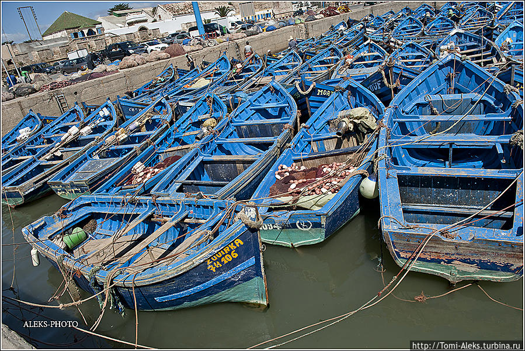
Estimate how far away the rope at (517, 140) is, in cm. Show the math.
Opposite edges: (521, 129), (521, 149)
Physical size ≈ 39.6 cm
Size in pixels = 149 - 129 = 20 px
Focal length ≈ 330 px
Depth = focal length * physical size / size in pixels = 330 * 39.6 / 20 = 653.4 cm
